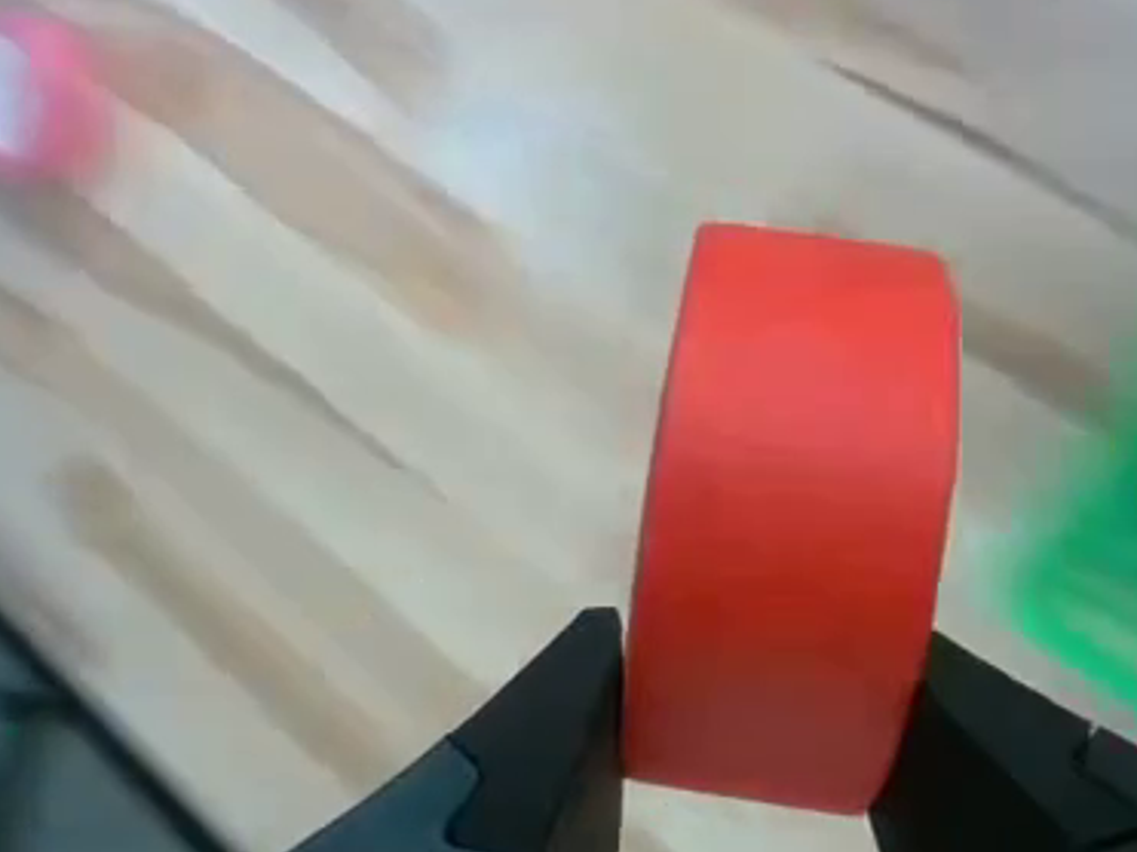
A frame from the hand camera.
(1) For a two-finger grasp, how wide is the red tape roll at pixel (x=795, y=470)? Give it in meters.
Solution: around 0.024 m
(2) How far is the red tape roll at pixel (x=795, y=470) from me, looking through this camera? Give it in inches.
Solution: around 3.2 in
